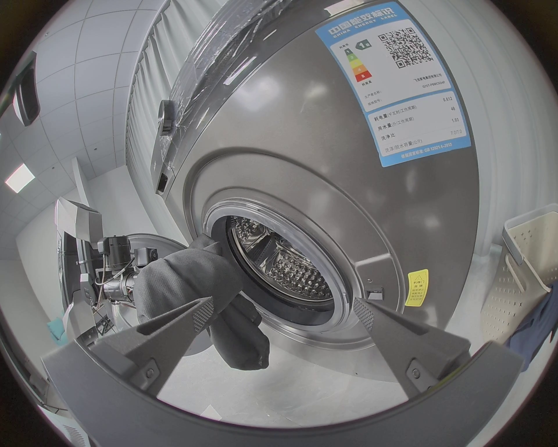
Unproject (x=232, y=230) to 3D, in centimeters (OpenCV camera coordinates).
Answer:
(-12.1, 1.9, 38.2)

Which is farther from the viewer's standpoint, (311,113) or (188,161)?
(188,161)

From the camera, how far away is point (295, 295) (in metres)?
0.397

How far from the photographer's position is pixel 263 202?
0.177 m

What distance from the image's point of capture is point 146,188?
7.001 feet

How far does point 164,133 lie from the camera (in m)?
0.178

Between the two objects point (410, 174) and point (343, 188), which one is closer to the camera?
point (410, 174)

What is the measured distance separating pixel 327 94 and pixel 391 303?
21.1cm

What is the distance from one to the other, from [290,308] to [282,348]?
1.065 feet

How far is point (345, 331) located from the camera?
217mm

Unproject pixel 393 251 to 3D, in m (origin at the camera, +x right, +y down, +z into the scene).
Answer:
(0.099, 0.024, 0.110)

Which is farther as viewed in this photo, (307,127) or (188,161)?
(188,161)

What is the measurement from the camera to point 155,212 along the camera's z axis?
236.1 centimetres

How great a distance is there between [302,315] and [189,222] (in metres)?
0.359

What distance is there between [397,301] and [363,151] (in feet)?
0.527

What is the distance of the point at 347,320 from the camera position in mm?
196

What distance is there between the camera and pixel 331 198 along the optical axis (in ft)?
0.409

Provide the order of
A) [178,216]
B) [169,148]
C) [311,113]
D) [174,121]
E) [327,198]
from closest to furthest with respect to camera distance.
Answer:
[311,113]
[327,198]
[174,121]
[169,148]
[178,216]

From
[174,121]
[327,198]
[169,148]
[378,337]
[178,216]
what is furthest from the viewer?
[178,216]

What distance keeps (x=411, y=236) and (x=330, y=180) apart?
3.13 inches

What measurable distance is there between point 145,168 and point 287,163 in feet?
9.185

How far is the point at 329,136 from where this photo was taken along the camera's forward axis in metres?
0.096

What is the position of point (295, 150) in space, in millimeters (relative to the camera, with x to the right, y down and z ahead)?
(13, -60, 116)
